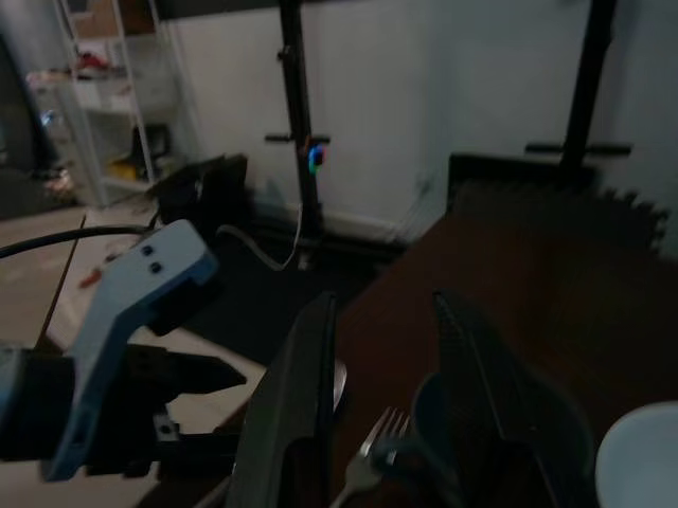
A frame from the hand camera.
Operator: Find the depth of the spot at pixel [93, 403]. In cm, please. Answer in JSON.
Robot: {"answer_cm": 20.4}
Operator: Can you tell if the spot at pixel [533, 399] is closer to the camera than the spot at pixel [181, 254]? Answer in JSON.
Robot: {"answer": true}
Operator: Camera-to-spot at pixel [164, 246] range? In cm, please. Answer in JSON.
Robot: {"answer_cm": 18.1}
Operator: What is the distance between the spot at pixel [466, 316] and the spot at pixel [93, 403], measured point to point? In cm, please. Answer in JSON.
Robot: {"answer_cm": 19.2}
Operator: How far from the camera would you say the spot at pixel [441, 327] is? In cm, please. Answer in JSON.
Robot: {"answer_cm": 10.0}
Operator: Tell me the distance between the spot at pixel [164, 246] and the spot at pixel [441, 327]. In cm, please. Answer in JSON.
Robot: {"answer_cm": 12.8}
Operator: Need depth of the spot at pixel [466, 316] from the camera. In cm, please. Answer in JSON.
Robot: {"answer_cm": 9.1}
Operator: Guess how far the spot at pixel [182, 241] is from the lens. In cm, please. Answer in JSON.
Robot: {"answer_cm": 18.2}
